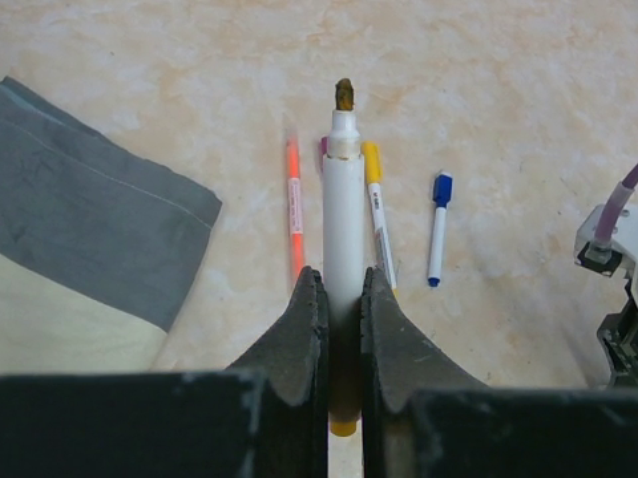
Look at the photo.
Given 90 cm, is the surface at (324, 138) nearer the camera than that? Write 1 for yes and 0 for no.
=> 1
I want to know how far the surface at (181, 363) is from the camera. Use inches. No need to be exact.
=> The surface at (181, 363) sits about 13 in away.
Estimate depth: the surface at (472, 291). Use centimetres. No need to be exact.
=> That's 42 cm.
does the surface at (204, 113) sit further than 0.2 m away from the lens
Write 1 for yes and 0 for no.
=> 1
